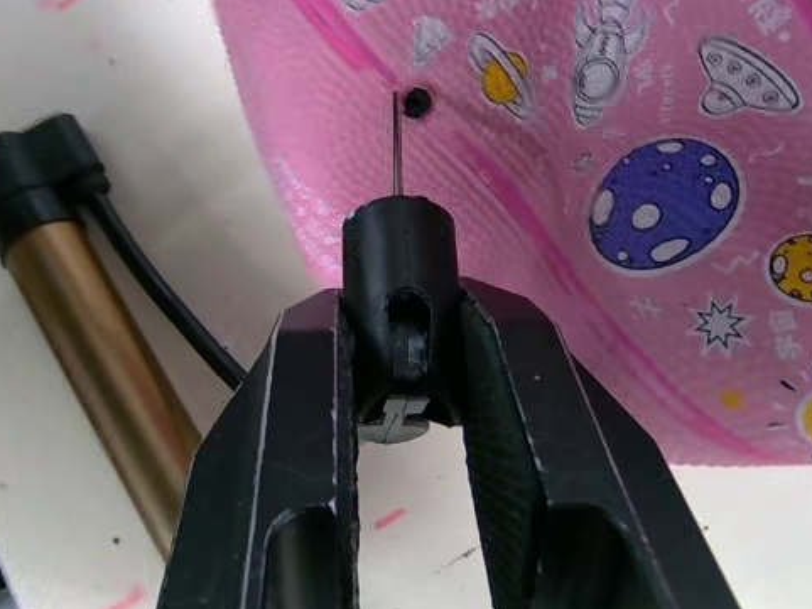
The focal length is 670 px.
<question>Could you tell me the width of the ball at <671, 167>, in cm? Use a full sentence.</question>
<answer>A gripper closing on the ball at <671, 167> needs an opening of about 2.5 cm.</answer>
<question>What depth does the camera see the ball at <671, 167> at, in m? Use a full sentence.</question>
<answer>The distance from the camera to the ball at <671, 167> is 0.112 m.</answer>
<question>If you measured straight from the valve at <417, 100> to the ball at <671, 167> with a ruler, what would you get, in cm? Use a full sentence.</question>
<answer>The segment joining the valve at <417, 100> and the ball at <671, 167> has a length of 4.7 cm.</answer>
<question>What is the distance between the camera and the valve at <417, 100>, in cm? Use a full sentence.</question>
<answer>The range from the camera to the valve at <417, 100> is 12.9 cm.</answer>
